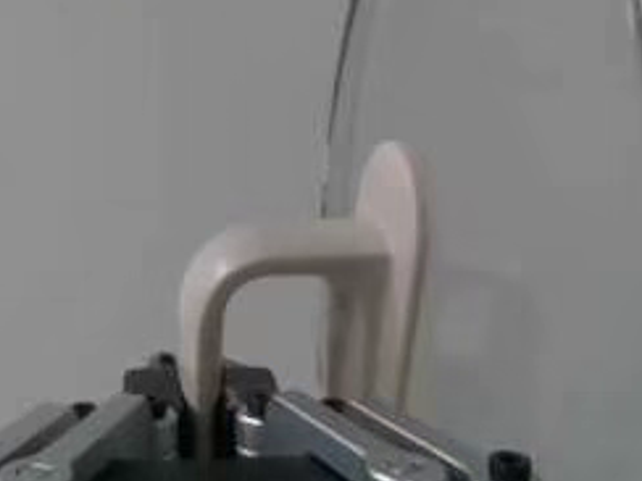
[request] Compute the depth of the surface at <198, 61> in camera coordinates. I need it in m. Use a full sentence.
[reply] Relative to the camera, the surface at <198, 61> sits at a depth of 0.553 m.
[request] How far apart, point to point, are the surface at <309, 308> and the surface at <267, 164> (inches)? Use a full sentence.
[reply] The direct distance between the surface at <309, 308> and the surface at <267, 164> works out to 4.1 in.
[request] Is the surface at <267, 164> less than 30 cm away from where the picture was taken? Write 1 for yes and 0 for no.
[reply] 0
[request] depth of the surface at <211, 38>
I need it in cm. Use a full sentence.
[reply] The camera sees the surface at <211, 38> at a depth of 54.9 cm.
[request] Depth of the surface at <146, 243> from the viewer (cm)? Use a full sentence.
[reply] The depth of the surface at <146, 243> is 58.7 cm.
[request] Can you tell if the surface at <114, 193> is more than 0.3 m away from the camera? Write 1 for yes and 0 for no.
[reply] 1
